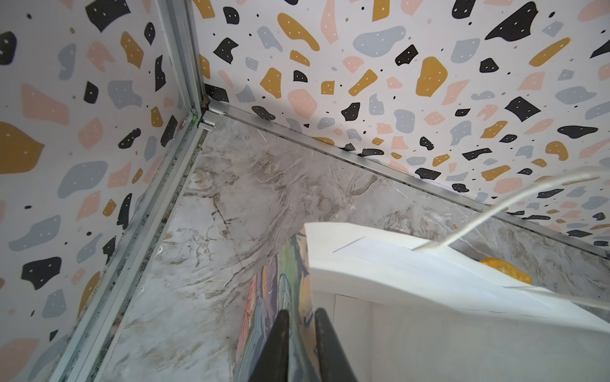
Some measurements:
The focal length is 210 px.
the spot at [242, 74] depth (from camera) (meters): 0.373
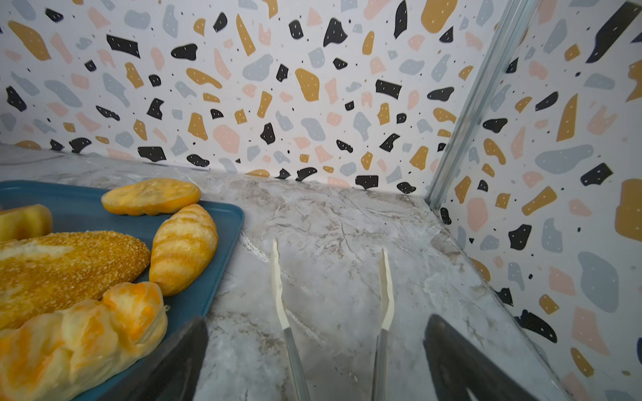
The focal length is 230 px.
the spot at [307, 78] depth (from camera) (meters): 0.443
